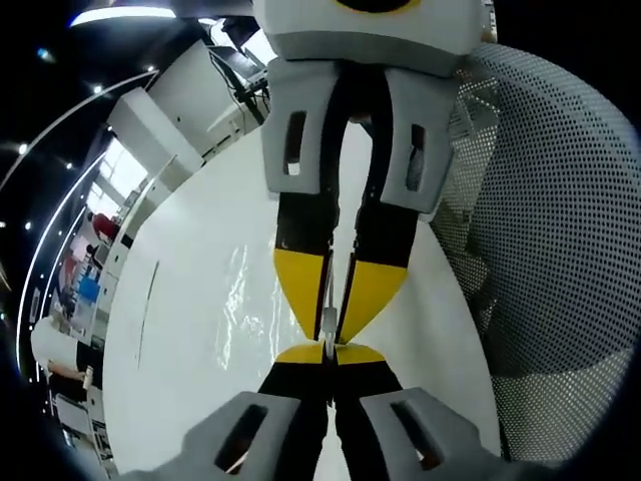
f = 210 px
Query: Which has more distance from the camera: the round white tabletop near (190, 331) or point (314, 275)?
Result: The round white tabletop near (190, 331).
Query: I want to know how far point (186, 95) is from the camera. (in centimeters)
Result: 280.3 centimeters.
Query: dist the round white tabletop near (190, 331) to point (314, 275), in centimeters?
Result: 28.4 centimeters.
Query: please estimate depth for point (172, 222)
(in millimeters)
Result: 551 millimeters.
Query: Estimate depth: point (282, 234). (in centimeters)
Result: 9.2 centimeters.
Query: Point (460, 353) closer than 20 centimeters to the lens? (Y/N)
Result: Y.
